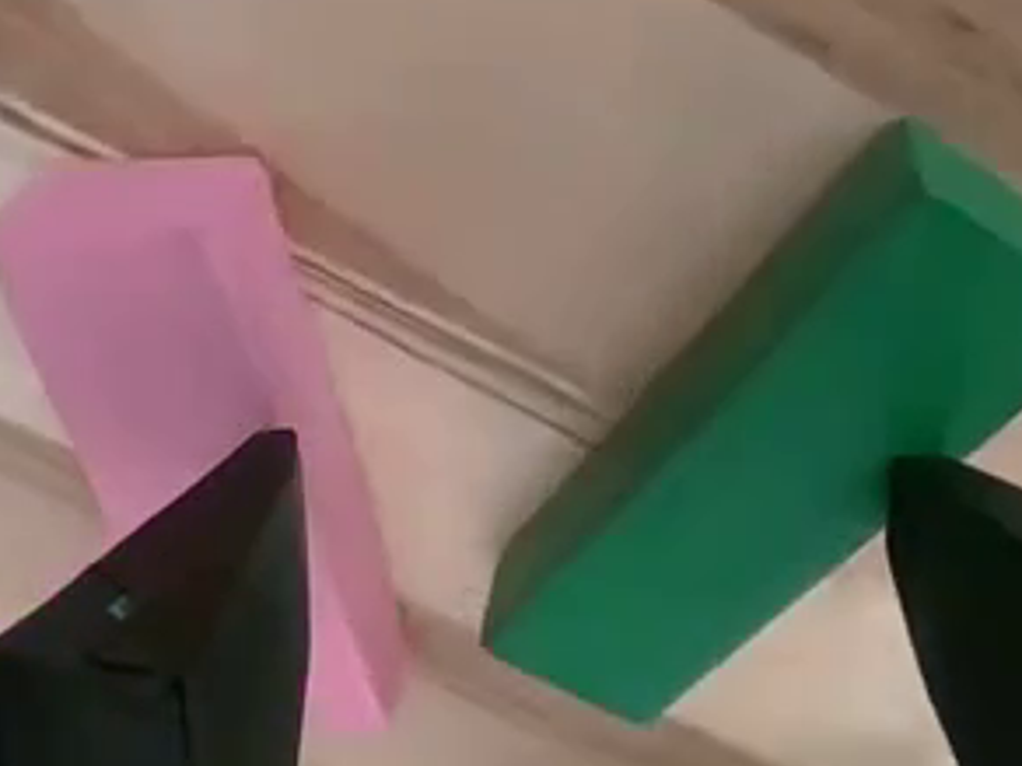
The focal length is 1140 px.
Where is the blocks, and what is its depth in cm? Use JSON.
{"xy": [796, 417], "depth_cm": 10.1}
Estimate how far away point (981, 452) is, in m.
0.121
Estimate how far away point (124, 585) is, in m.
0.074
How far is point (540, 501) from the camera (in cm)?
13.2
